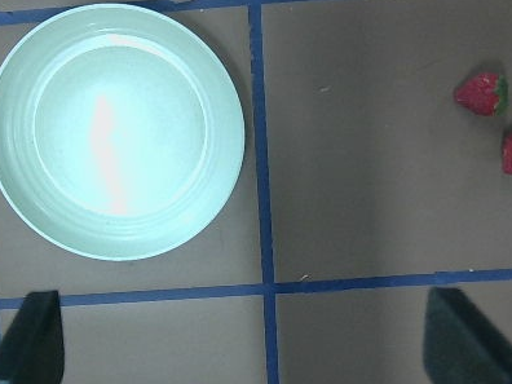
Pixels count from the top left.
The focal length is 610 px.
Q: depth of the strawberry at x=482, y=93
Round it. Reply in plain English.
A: From the look of it, the strawberry at x=482, y=93 is 44 cm from the camera.
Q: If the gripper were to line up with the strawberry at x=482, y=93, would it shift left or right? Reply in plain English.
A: To center on the strawberry at x=482, y=93, the arm must translate right.
